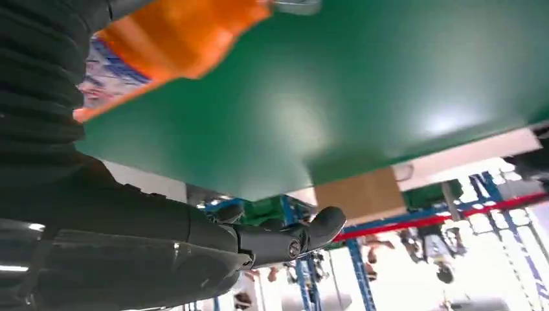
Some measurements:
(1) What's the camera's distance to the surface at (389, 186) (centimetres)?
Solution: 69.4
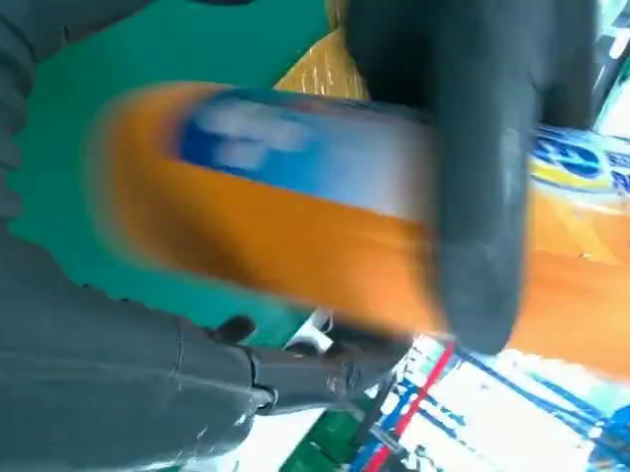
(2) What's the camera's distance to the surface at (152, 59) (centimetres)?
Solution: 28.1
